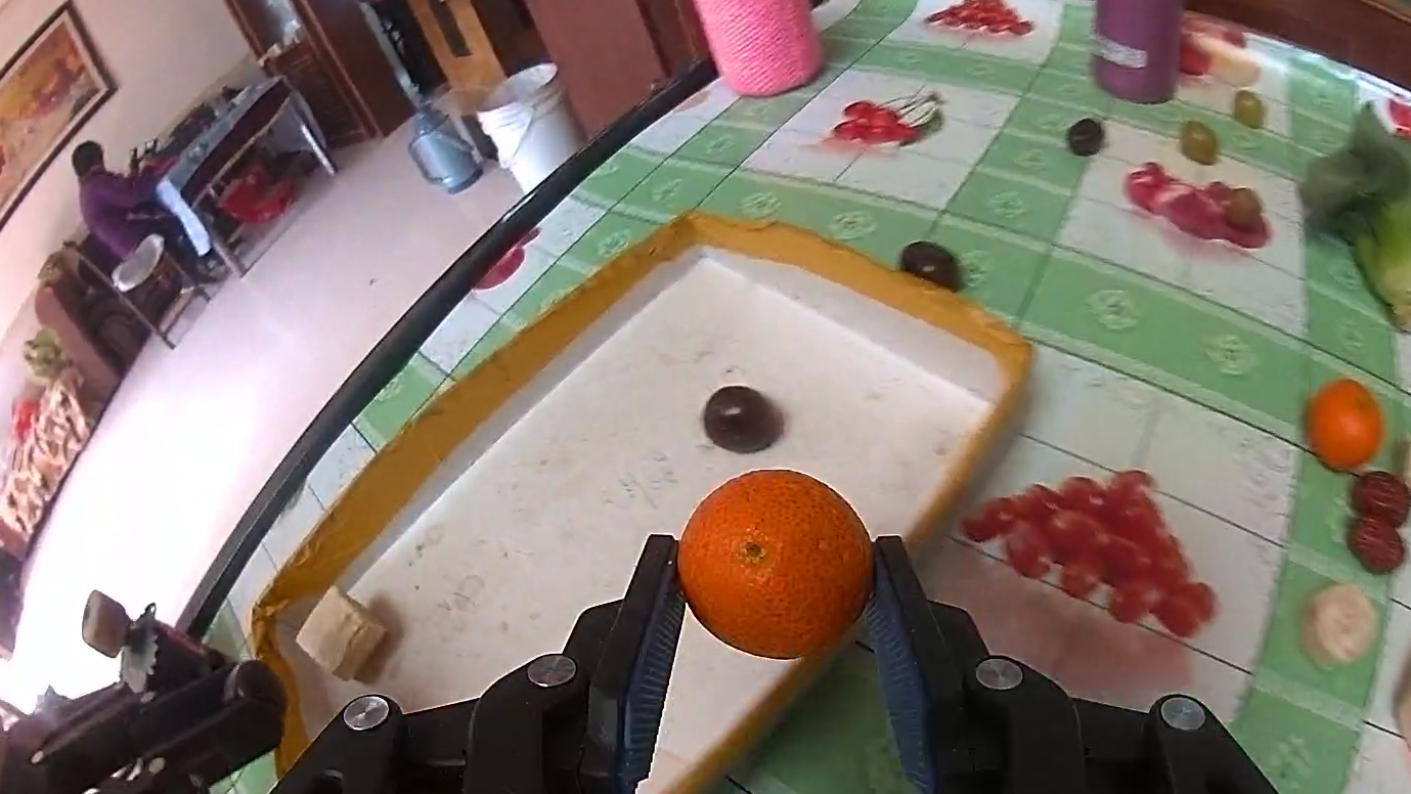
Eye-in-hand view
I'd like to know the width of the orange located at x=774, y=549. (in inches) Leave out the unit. 1.4
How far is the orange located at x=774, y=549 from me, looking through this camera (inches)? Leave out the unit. 4.1
